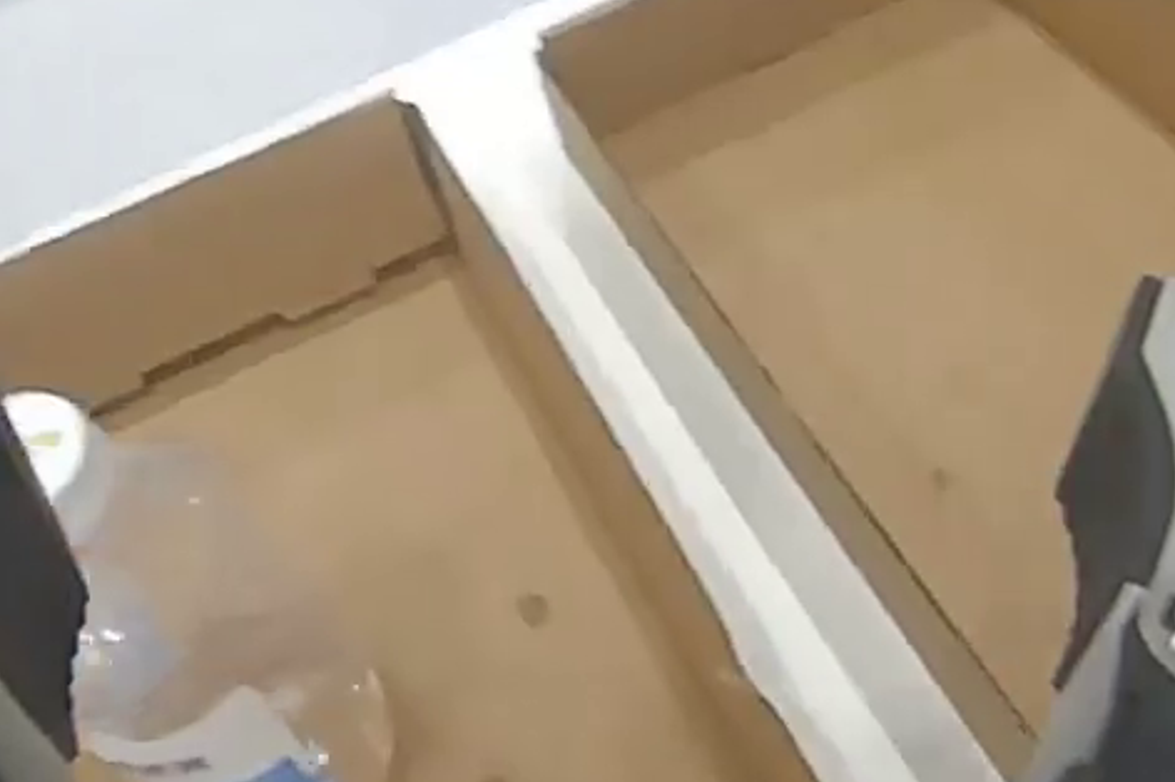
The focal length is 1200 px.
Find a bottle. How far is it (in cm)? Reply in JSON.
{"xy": [210, 683], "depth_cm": 25.9}
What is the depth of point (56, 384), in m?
0.441
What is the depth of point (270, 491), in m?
0.421
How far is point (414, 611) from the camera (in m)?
0.383
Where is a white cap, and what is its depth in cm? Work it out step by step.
Location: (78, 444)
Edges: (36, 392), (99, 514)
Apparent size = sqrt((99 - 36)^2 + (514 - 392)^2) = 137 px
Physical size: about 2.7 cm
Distance from the camera = focal length * physical size / apparent size = 1200 * 2.7 / 137 = 23.6 cm
